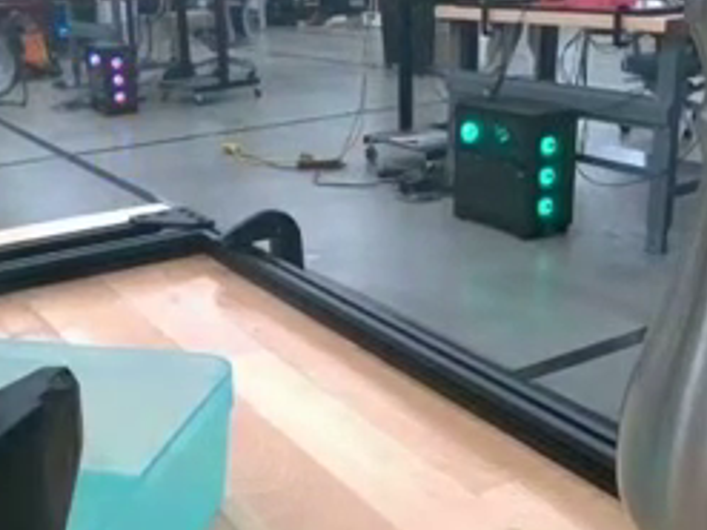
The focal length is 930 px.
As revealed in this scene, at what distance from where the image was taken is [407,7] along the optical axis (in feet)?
14.667

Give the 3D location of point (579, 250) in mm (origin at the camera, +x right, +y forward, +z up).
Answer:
(884, 3677, 56)

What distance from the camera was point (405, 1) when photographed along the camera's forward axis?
4289mm

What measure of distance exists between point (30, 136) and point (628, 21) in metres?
3.193

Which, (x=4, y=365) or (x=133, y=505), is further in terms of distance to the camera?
(x=4, y=365)

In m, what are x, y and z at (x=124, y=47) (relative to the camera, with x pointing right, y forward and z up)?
(-1.309, 5.275, 1.240)

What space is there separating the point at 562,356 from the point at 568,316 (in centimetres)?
32.1

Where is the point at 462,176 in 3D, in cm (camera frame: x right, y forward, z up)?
(47.0, 407.8, 38.6)

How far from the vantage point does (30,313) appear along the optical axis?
2.323 ft

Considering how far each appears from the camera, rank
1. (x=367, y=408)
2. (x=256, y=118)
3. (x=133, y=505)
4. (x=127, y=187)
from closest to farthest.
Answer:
(x=133, y=505)
(x=367, y=408)
(x=127, y=187)
(x=256, y=118)

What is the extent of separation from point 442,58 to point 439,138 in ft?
1.780

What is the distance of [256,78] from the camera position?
553.4 centimetres

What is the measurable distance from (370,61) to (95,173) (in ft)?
5.585

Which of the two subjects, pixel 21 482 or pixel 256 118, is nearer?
pixel 21 482

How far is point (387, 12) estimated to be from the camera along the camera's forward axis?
16.525 feet

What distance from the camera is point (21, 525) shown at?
90mm

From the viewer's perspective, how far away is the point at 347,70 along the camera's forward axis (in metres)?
5.512

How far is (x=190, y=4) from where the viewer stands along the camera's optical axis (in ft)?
18.035

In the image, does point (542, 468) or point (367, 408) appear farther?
point (367, 408)

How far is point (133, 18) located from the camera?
17.173 feet

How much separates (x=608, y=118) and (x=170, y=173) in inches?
82.38

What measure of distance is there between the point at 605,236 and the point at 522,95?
70.8cm

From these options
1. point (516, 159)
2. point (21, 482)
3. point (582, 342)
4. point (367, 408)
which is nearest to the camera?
point (21, 482)
